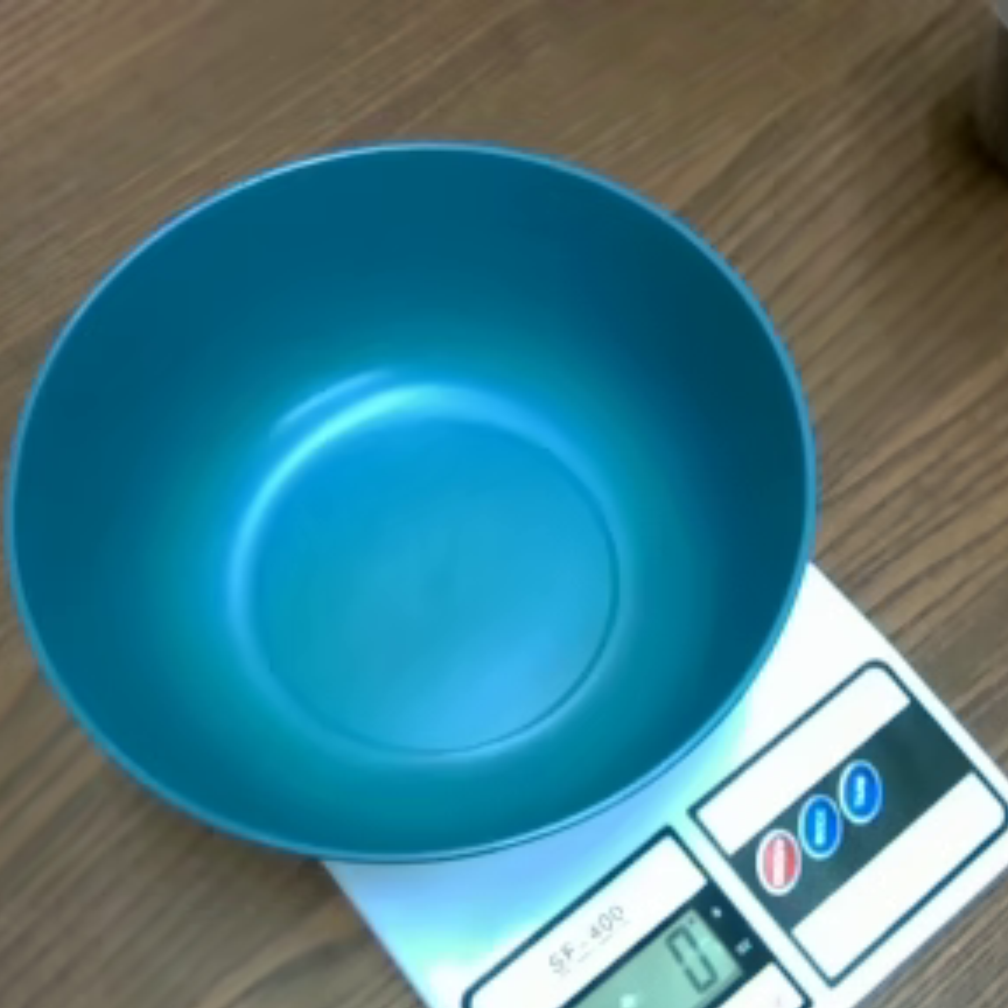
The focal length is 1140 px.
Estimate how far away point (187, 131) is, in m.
0.401
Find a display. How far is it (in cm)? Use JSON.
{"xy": [663, 985], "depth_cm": 27.6}
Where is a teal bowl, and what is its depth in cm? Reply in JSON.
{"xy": [414, 491], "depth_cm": 30.5}
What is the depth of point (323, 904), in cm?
30.0
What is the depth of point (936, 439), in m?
0.353
